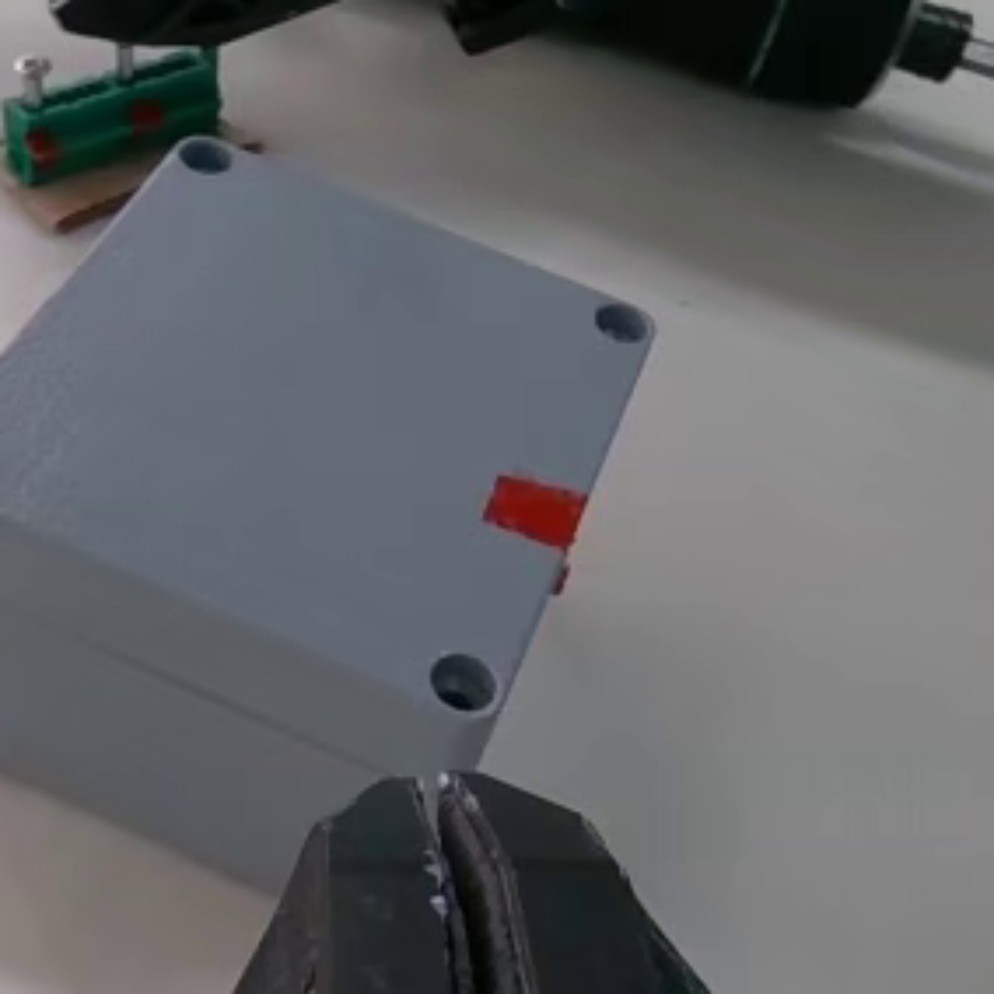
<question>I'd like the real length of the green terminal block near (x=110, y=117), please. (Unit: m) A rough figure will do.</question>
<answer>It's about 0.04 m long.</answer>
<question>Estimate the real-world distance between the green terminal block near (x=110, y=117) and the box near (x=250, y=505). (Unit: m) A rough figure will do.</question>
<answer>Roughly 0.14 m.</answer>
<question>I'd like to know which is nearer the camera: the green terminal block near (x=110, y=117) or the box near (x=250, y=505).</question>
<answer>The nearer one is the box.</answer>
